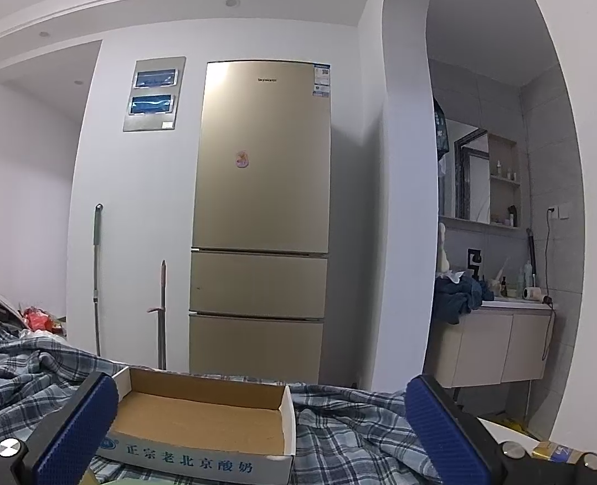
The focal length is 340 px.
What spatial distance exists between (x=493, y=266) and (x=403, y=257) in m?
0.89

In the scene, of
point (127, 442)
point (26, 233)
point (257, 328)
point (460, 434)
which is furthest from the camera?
point (26, 233)

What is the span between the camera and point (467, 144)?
1.86m

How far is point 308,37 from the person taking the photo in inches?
73.83

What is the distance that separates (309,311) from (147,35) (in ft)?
6.57

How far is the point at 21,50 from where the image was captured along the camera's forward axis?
1671mm

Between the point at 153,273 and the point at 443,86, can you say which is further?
the point at 443,86

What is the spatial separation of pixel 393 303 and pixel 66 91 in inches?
128.32

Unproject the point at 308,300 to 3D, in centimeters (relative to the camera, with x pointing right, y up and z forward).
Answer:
(3.8, -21.9, 128.7)

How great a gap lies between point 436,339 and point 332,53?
171.4cm

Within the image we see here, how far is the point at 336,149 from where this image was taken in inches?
72.65

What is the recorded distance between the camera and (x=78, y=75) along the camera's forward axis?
221.0cm

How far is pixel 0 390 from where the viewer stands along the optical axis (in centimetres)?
27.7

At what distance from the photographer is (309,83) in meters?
1.32

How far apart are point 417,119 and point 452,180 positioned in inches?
23.20

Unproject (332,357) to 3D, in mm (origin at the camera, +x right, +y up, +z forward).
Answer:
(191, -611, 1743)

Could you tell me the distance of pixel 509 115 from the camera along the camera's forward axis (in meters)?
1.94

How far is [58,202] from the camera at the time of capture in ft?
9.51

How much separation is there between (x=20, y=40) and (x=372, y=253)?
2837 millimetres

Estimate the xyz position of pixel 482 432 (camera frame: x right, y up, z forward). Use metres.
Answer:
(0.052, -0.049, 0.072)

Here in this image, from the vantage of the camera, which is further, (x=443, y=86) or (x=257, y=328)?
(x=443, y=86)

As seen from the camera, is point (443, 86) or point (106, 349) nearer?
point (106, 349)

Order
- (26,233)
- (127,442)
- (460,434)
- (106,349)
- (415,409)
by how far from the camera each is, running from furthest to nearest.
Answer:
(26,233) → (106,349) → (127,442) → (415,409) → (460,434)
